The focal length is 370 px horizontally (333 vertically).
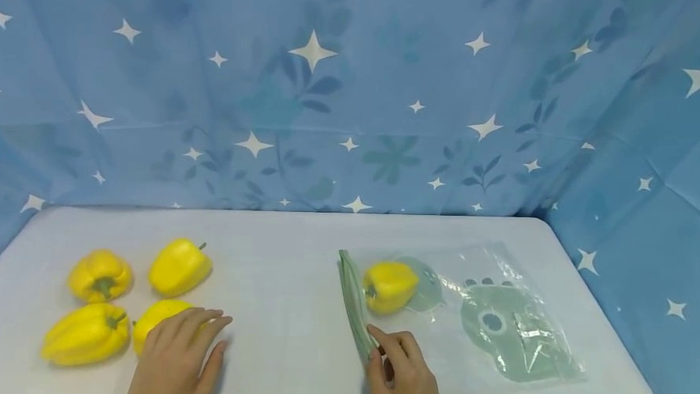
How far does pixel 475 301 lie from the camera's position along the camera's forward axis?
62.4cm

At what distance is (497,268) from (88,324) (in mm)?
625

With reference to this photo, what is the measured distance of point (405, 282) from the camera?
60.4 cm

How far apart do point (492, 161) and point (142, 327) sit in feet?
2.006

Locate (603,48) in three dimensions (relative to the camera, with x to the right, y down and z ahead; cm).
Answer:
(35.1, -22.9, 49.5)

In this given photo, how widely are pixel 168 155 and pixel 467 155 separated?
51.2 centimetres

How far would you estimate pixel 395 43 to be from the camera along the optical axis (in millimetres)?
465

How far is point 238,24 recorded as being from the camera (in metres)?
0.439

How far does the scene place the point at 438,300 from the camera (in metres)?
0.621

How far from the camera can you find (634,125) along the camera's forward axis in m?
0.595

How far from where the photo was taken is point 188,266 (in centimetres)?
58.1

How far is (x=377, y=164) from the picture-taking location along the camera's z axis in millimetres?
641

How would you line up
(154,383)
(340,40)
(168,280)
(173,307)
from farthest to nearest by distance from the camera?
(168,280), (173,307), (340,40), (154,383)

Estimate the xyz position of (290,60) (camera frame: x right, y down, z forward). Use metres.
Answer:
(-0.081, -0.206, 0.482)

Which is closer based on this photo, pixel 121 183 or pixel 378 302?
pixel 378 302

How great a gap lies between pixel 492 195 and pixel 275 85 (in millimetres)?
482

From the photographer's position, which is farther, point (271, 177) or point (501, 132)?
point (271, 177)

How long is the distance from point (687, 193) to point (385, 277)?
1.433 ft

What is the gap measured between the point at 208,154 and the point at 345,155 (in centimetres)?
23.6

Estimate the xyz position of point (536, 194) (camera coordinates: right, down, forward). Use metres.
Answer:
(0.377, -0.007, 0.749)

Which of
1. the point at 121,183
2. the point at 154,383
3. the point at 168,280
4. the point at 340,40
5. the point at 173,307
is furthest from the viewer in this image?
the point at 121,183

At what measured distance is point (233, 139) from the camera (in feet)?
1.960

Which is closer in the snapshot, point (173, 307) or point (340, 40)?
point (340, 40)
